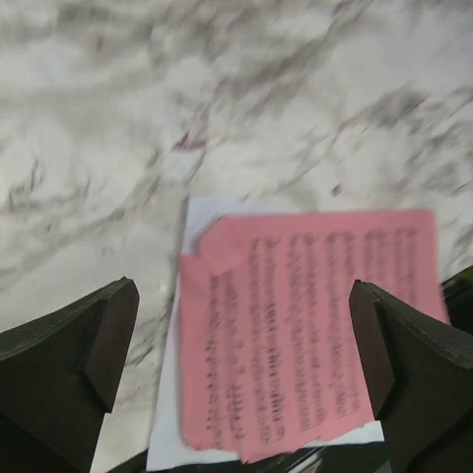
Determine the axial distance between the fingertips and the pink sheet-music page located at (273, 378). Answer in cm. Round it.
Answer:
Looks like 4cm.
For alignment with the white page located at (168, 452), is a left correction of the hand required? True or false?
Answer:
true
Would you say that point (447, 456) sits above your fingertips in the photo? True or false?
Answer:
False.
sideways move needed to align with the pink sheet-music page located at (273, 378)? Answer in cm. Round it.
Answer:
My estimate is 2cm right.
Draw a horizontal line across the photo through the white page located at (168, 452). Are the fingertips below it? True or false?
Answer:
False.
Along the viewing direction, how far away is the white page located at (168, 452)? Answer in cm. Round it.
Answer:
That's 29cm.
